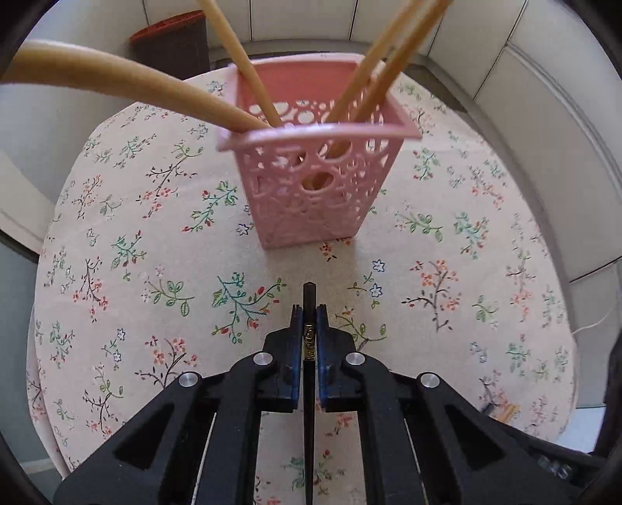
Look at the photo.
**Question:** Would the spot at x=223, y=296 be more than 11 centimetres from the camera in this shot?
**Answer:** Yes.

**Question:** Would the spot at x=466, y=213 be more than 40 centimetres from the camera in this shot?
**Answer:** No.

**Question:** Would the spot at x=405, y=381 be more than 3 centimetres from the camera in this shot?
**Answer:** Yes.

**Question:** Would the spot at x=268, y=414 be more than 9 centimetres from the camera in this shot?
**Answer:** Yes.

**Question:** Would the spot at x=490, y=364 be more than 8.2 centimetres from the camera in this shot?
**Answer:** Yes.

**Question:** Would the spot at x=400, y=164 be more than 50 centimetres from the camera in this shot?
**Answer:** No.

